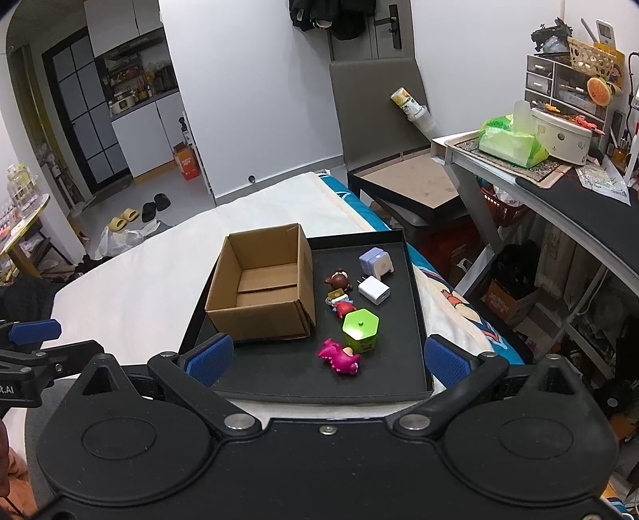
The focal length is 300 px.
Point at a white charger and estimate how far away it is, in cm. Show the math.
Location: (374, 290)
Opposite edges: (362, 281), (385, 299)
Size in pixels = sqrt((385 - 362)^2 + (299 - 281)^2) = 29 px
Actual size: about 5.4 cm
Depth = focal length * actual size / size in pixels = 300 * 5.4 / 29 = 55.9 cm
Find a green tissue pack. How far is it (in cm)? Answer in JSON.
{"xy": [511, 140], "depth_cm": 36.9}
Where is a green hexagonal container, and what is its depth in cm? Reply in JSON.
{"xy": [361, 330], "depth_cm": 43.8}
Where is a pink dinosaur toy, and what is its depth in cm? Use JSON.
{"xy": [340, 356], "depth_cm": 42.9}
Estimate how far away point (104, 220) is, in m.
2.095
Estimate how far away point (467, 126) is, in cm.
90.0
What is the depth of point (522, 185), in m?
0.347
